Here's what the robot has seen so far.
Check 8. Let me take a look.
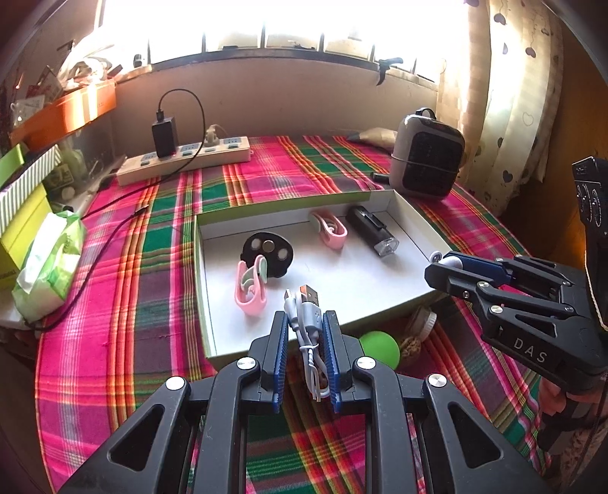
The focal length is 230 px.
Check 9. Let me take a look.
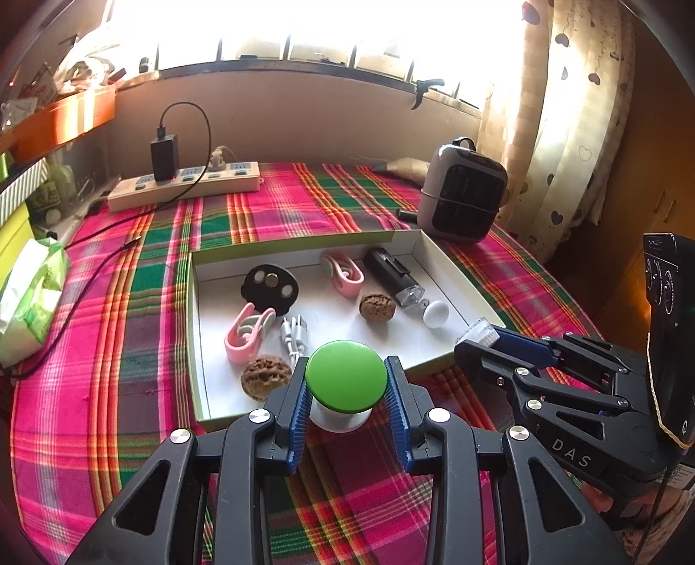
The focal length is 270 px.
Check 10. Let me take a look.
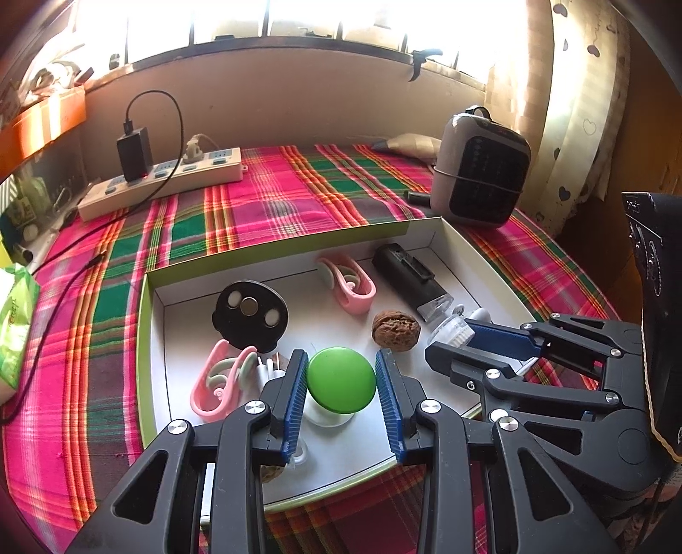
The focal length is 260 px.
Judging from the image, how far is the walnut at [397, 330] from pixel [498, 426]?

8.8 centimetres

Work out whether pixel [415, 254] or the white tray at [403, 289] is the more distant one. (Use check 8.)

pixel [415, 254]

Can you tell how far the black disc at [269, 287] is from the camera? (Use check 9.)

20.9 centimetres

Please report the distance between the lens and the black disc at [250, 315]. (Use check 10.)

14.6 centimetres

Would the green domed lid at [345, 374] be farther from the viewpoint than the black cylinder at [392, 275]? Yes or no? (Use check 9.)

no

